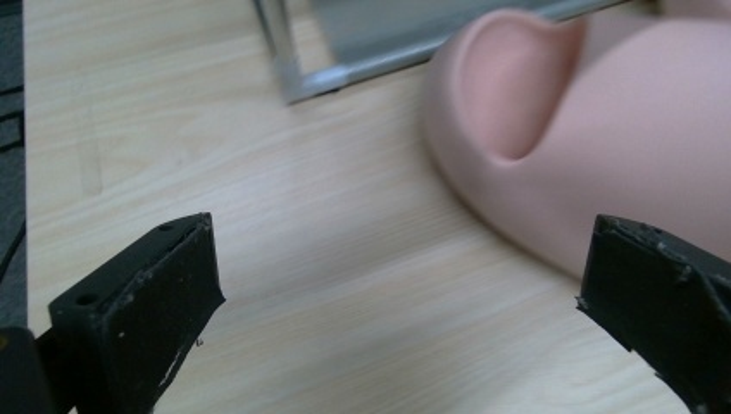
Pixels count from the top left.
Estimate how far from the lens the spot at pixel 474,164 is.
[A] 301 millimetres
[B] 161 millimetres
B
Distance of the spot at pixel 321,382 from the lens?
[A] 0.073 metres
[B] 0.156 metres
B
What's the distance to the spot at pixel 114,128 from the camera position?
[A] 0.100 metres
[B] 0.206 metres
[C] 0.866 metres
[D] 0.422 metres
B
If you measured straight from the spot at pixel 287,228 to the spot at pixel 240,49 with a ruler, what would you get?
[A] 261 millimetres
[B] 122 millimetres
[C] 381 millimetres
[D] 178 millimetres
B
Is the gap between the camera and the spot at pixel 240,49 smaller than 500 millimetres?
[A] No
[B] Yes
B
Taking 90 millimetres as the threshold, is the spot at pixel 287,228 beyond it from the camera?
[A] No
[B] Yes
B
